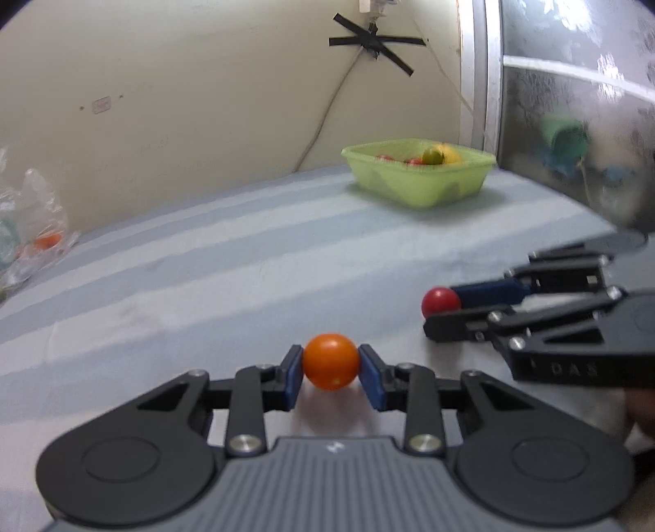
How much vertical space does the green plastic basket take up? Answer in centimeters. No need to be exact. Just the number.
5
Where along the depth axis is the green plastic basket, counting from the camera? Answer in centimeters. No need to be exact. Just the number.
34
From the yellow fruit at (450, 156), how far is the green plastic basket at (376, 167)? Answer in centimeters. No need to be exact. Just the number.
10
